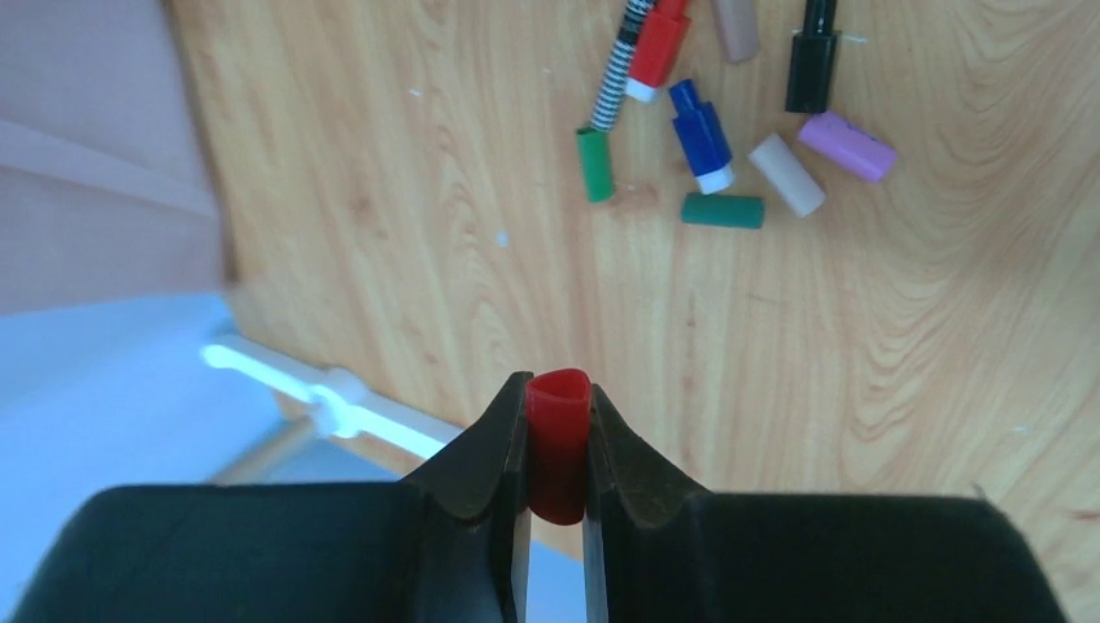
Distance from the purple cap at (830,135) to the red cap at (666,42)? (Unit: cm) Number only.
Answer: 6
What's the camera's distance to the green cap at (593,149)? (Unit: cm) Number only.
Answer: 23
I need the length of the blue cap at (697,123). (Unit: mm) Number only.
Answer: 33
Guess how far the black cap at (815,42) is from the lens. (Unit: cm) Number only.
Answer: 17
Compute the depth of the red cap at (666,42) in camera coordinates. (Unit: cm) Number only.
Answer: 19
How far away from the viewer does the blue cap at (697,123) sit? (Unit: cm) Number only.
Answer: 20
